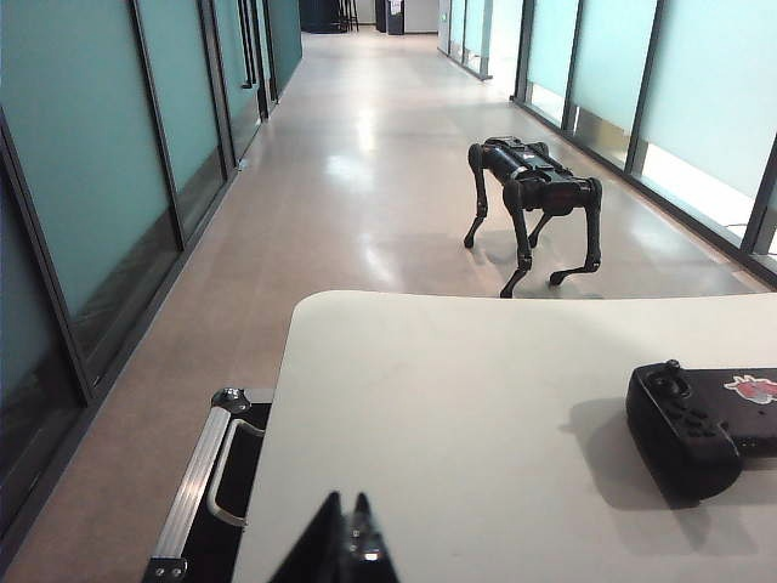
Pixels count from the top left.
How distant is the joystick located at <697, 422> from the gripper fingertips?
34.8cm
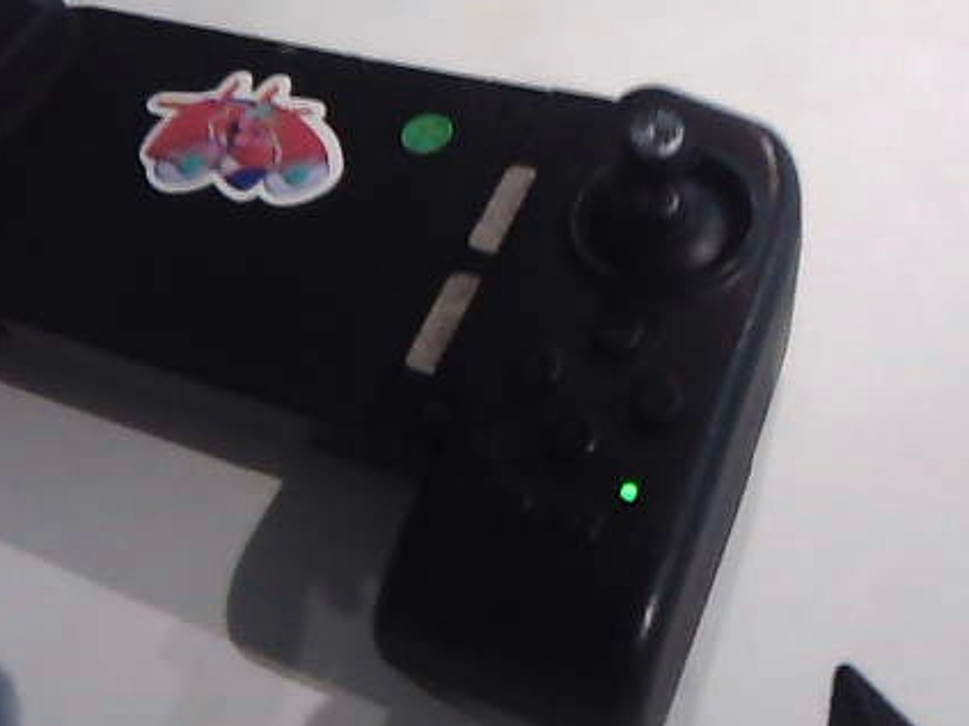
How distant is the remote control from the gripper fingertips?
7.9cm
